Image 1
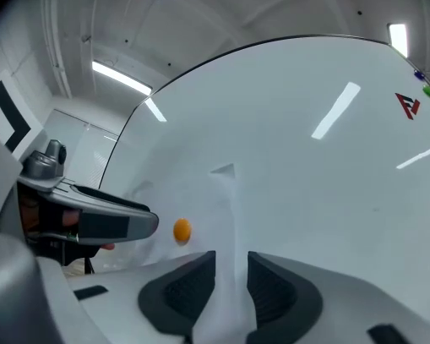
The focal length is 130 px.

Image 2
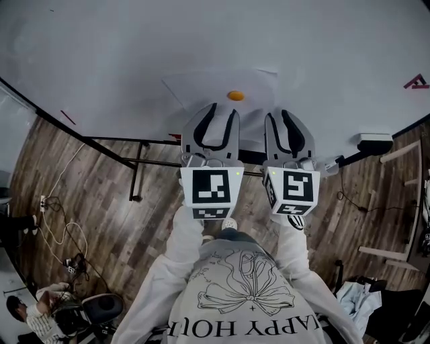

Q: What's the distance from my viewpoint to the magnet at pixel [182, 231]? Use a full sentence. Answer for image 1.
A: The distance from the camera to the magnet at pixel [182, 231] is 0.154 m.
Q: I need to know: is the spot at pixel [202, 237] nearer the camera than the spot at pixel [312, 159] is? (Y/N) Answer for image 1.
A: N
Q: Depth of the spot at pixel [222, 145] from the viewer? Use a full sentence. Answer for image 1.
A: Seen from the camera, the spot at pixel [222, 145] lies at a depth of 0.186 m.
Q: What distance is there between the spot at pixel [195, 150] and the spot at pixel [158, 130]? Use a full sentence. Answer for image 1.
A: The Euclidean distance from the spot at pixel [195, 150] to the spot at pixel [158, 130] measures 0.195 m.
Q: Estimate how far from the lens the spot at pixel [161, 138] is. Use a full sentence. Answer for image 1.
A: From the lens, the spot at pixel [161, 138] is about 0.308 m away.
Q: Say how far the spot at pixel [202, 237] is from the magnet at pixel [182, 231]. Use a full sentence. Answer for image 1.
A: From the spot at pixel [202, 237] to the magnet at pixel [182, 231] it is 0.029 m.
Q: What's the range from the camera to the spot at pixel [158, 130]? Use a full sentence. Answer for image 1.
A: The camera sees the spot at pixel [158, 130] at a depth of 0.341 m.
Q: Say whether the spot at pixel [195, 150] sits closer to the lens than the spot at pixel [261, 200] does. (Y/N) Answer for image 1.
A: N
